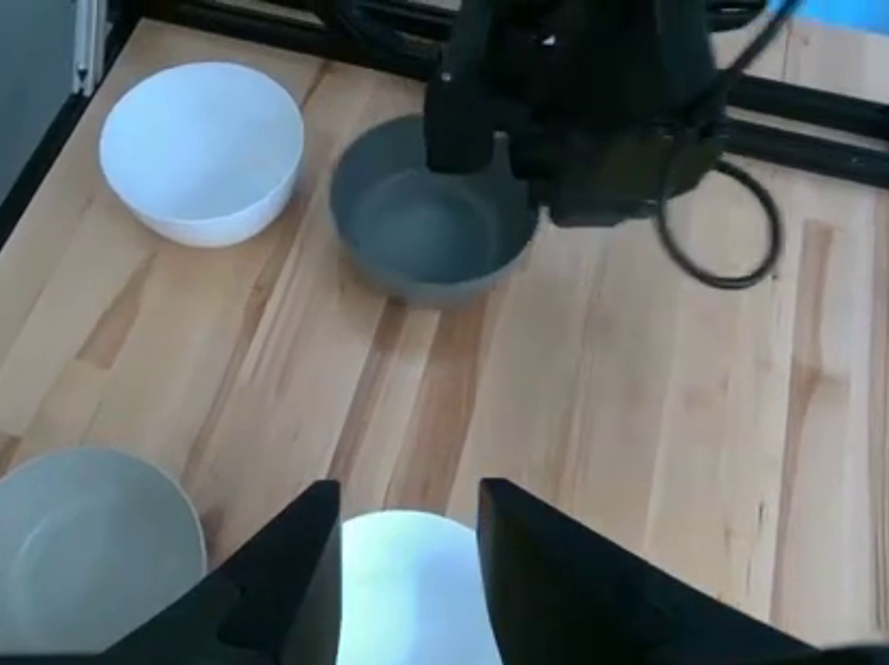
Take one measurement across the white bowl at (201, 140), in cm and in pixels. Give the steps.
True size: about 15.7 cm
Edge pixels: (139, 81), (275, 217)
Size in pixels = sqrt((275 - 139)^2 + (217 - 81)^2) = 192 px
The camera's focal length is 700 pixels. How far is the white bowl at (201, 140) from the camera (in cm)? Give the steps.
Distance = focal length * true size / size in pixels = 700 * 15.7 / 192 = 57.2 cm
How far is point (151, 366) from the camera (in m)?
0.526
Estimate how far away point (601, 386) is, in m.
0.519
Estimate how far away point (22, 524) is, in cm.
45.6
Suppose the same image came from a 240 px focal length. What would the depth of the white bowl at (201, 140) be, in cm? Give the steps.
Distance = focal length * true size / size in pixels = 240 * 15.7 / 192 = 19.6 cm
